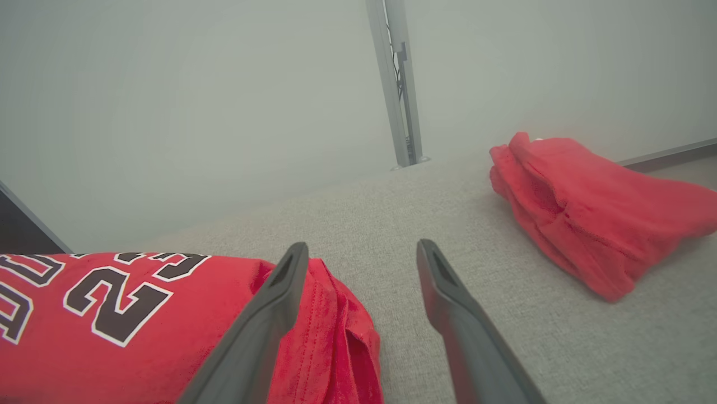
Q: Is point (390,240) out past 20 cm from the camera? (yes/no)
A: Yes
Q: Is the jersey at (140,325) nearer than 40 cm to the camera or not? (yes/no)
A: Yes
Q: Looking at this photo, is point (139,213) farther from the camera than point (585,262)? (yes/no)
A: Yes
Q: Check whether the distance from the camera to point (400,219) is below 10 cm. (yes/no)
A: No
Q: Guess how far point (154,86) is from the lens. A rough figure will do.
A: 56 cm
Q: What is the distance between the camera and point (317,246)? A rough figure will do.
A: 29 cm
